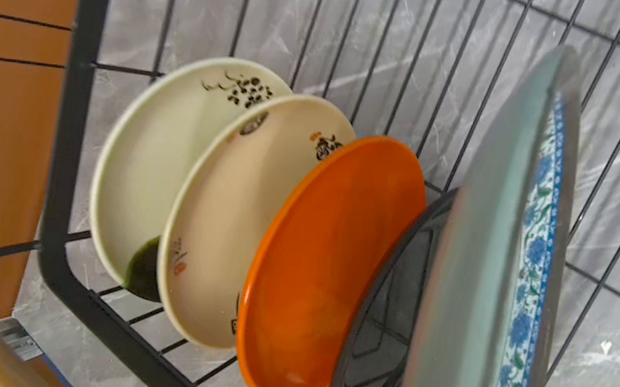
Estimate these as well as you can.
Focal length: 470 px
Could you estimate how far the black plate at (386, 307) is from the camera?
a. 94.3 cm
b. 43.3 cm
c. 19.9 cm
=> c
what depth is the point at (117, 200) at
a. 28.0 cm
b. 46.5 cm
=> a
What is the depth value of the point at (252, 300)?
a. 10.5 cm
b. 15.3 cm
c. 22.2 cm
=> c
How far back from the lens is the point at (533, 21)?
a. 26.9 cm
b. 37.8 cm
=> a
Who's closer to the camera, the point at (483, 371) or the point at (606, 96)?
a. the point at (483, 371)
b. the point at (606, 96)
=> a
